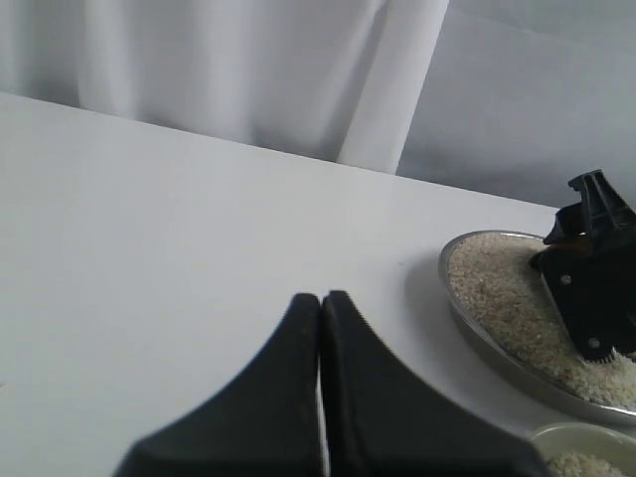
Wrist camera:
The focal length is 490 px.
<question>Work out how far the spot at pixel (101, 96) is from the camera's viewpoint.
A. 1263 millimeters
B. 670 millimeters</question>
<answer>B</answer>
<question>Could you work out the distance between the spot at pixel (46, 115) and the spot at pixel (241, 76)?
A. 255 millimeters
B. 146 millimeters</question>
<answer>A</answer>
<question>What's the depth of the spot at pixel (243, 246) in this frame?
A. 462 millimeters
B. 298 millimeters
C. 714 millimeters</question>
<answer>A</answer>
